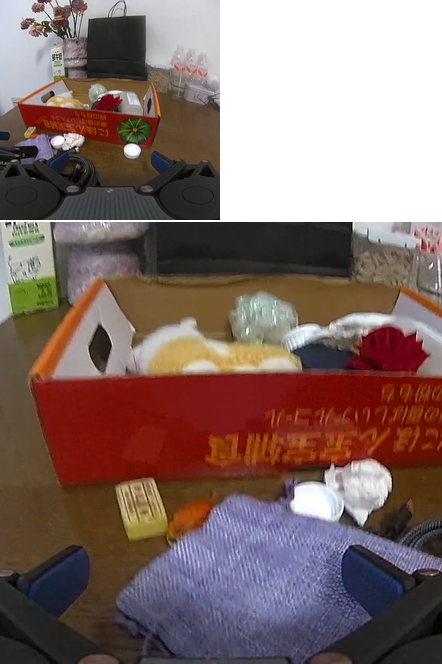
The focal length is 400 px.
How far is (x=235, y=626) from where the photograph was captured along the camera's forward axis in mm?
143

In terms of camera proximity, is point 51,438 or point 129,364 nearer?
point 51,438

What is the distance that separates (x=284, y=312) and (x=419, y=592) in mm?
314

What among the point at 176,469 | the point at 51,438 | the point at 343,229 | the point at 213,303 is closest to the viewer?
the point at 51,438

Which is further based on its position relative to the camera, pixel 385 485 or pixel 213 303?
pixel 213 303

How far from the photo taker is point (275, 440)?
21.6 cm

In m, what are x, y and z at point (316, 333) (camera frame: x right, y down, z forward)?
(0.079, -0.091, 0.316)

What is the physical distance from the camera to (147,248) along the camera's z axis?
1.728ft

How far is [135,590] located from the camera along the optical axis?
0.158 m

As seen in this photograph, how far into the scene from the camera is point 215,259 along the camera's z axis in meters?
0.484

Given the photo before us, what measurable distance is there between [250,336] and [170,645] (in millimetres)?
281

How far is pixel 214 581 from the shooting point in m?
0.160

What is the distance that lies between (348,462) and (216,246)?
0.370 meters

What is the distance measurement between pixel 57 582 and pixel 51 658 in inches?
2.23

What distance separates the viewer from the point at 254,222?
0.459 meters

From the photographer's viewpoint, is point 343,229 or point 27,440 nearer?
point 27,440

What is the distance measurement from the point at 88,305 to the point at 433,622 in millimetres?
311

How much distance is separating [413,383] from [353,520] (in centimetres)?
8.3

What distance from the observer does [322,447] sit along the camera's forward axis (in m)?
0.223

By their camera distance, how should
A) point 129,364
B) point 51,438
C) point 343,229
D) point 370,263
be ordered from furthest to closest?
point 370,263
point 343,229
point 129,364
point 51,438

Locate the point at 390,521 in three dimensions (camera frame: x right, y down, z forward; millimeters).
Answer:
(92, 42, 200)

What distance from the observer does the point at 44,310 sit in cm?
52.3

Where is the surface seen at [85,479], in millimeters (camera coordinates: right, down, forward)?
(-79, 21, 220)
